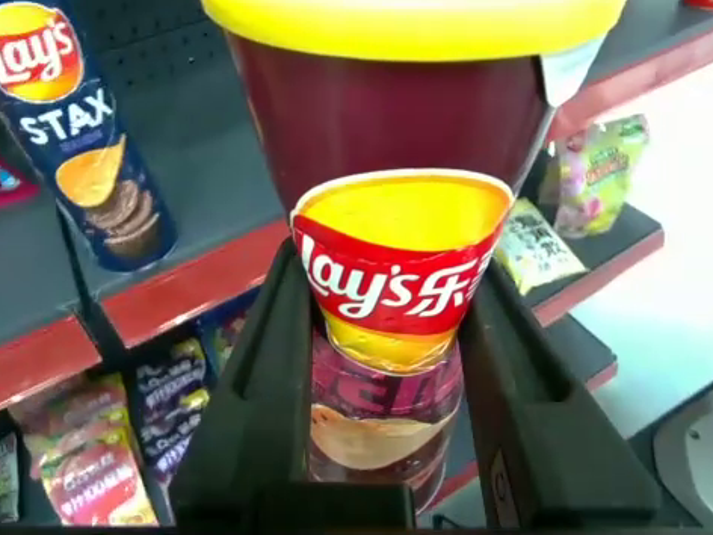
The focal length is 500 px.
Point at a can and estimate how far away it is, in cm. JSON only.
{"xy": [8, 29], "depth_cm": 24.1}
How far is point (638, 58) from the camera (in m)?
0.500
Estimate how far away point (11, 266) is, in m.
0.380
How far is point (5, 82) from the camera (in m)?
0.255
